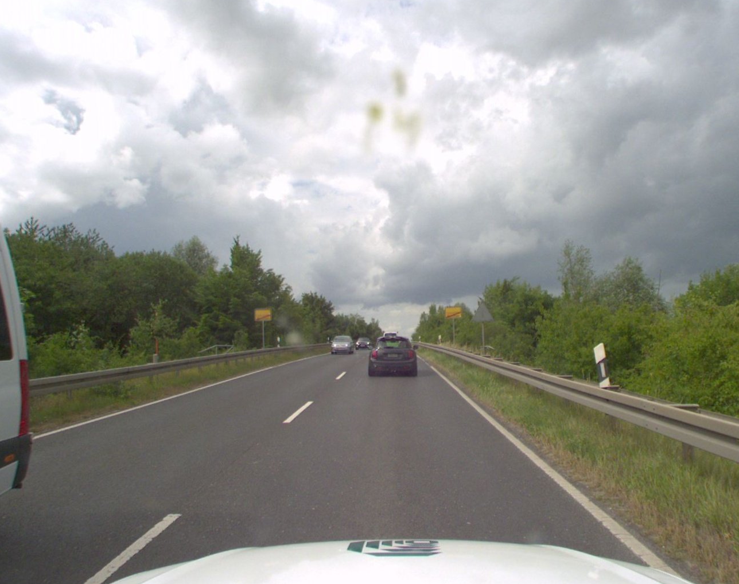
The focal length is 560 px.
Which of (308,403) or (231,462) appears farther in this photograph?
(308,403)

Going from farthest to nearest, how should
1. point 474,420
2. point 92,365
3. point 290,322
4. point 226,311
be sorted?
point 290,322, point 226,311, point 474,420, point 92,365

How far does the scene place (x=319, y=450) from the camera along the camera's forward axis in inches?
283

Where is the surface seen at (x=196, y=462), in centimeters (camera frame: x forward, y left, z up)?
(661, 207, -203)

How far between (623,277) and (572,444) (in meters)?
27.0

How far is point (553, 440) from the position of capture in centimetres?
711

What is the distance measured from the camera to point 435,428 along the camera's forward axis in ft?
28.5

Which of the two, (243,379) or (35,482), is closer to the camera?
(35,482)

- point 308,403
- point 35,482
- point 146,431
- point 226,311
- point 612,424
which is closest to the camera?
point 35,482

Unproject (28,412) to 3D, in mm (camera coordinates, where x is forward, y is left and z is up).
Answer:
(4295, 2607, -923)

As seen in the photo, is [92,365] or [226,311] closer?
[92,365]

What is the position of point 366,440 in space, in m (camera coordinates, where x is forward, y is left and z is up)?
(7.74, 0.03, -2.09)

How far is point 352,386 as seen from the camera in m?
16.0

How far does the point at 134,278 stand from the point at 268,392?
26457 millimetres

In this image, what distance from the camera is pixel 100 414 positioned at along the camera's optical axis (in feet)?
17.8

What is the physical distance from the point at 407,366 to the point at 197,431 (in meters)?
10.7

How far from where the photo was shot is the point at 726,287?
775 inches

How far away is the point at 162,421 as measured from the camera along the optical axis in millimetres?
10020

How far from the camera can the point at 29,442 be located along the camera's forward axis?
4299mm

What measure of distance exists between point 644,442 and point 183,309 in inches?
1424

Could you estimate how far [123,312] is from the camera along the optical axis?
4022 cm

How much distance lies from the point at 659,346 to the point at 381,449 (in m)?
5.27

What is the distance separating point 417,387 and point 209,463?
9.24m
